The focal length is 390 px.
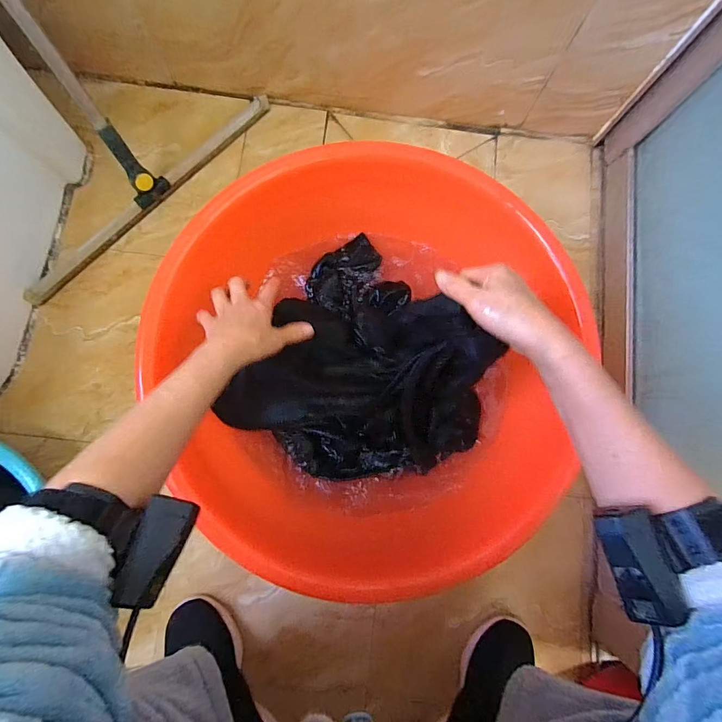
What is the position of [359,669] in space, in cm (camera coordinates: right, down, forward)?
(-0.2, 43.7, 55.6)

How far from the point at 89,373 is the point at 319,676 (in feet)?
1.826

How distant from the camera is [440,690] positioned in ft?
1.798

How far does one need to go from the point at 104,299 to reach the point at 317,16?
51.8 cm

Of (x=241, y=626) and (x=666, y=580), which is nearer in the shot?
(x=666, y=580)

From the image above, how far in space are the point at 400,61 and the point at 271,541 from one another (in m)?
0.692

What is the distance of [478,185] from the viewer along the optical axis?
0.510 meters

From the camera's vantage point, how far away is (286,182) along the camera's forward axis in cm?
51.5

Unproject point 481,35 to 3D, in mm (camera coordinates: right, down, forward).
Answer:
(165, -446, 537)

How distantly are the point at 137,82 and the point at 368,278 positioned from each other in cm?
54.5

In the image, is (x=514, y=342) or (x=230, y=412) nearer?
(x=514, y=342)

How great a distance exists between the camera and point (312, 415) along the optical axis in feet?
1.807

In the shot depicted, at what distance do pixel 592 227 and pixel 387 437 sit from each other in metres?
0.500

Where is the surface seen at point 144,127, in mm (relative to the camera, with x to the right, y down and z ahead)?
(-367, -395, 664)

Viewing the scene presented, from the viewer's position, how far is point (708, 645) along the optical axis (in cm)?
22.7

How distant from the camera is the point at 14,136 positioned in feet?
1.793

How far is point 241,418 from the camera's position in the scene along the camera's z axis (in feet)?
1.694

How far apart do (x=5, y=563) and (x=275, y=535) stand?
28.1 centimetres

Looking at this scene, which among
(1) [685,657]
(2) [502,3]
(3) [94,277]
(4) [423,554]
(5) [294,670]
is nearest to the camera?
(1) [685,657]

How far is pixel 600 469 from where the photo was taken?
30.4 centimetres

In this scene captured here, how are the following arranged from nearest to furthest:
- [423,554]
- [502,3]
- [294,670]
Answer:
1. [423,554]
2. [502,3]
3. [294,670]

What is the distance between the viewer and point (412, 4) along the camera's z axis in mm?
507

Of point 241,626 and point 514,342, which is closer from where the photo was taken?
point 514,342
